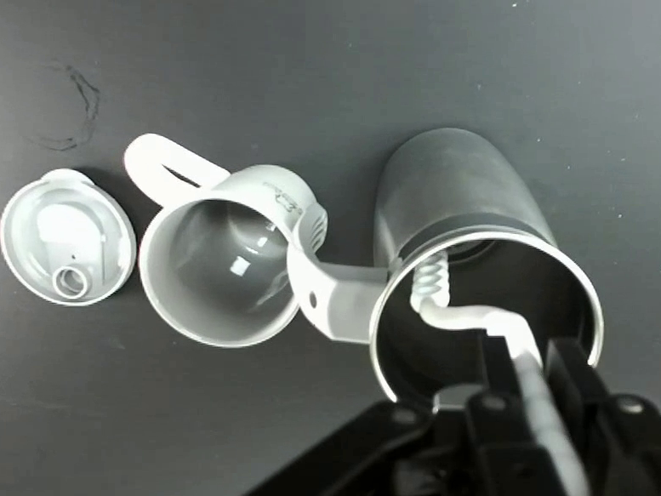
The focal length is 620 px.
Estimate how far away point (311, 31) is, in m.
0.39
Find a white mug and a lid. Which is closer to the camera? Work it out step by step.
White mug: at (219, 255), depth ~ 38.0 cm
Lid: at (68, 234), depth ~ 42.7 cm
Comparison: 38.0 < 42.7
Closer: white mug
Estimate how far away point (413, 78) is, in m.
0.41
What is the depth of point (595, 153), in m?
0.43
